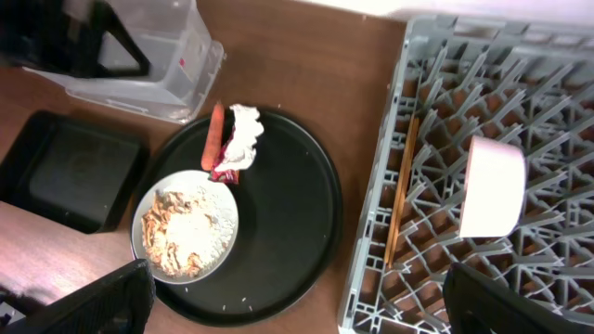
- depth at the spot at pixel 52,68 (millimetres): 239
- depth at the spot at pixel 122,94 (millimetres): 588
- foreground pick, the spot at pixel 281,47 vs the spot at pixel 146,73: spot at pixel 146,73
